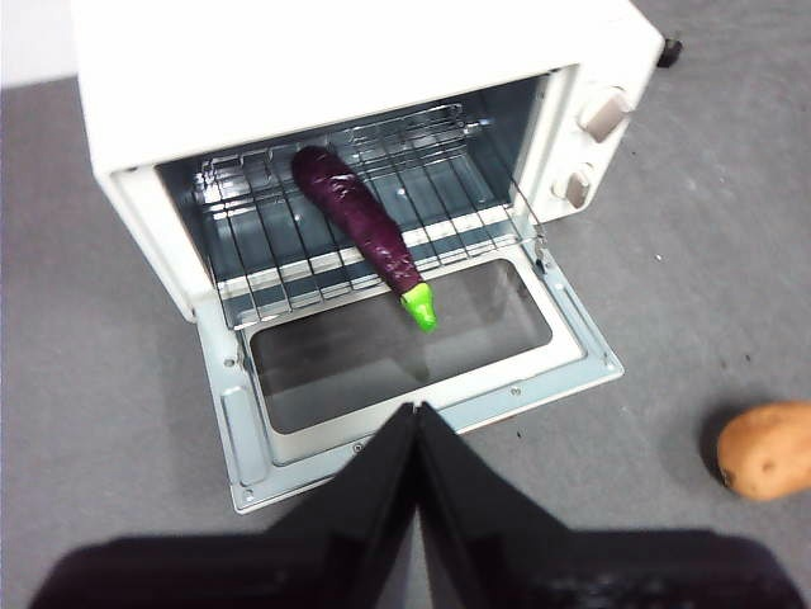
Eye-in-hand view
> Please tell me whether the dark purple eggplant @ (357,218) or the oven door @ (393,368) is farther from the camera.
The oven door is further away.
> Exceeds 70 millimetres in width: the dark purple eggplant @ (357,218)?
No.
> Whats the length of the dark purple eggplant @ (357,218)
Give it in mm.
Looks like 152 millimetres.
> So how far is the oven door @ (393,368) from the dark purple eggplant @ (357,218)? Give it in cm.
approx 13.6 centimetres
